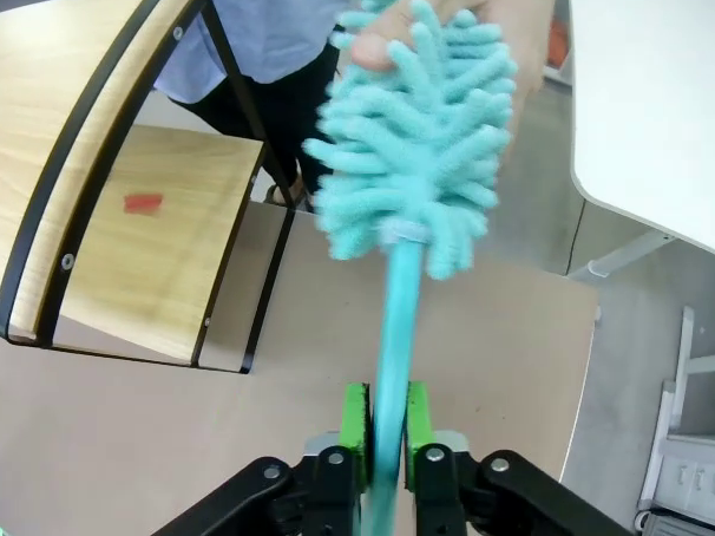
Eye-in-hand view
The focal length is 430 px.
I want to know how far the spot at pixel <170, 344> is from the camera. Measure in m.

0.315 metres

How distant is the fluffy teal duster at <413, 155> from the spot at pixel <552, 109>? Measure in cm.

181.3 centimetres

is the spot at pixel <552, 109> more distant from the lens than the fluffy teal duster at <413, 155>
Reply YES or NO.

YES

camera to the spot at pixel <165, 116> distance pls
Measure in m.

1.579 metres

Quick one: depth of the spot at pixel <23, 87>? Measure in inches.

6.8 inches

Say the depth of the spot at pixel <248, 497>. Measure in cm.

8.5 centimetres

